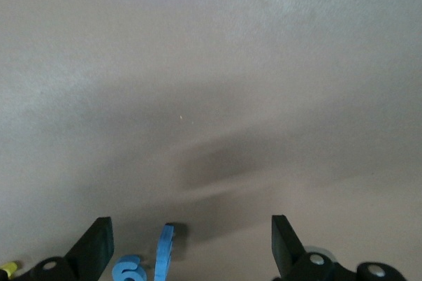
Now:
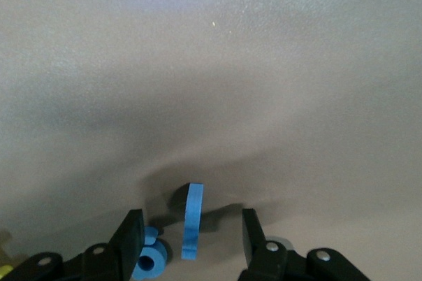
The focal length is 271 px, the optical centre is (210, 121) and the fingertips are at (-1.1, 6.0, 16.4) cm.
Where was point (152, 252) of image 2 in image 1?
[135, 276]
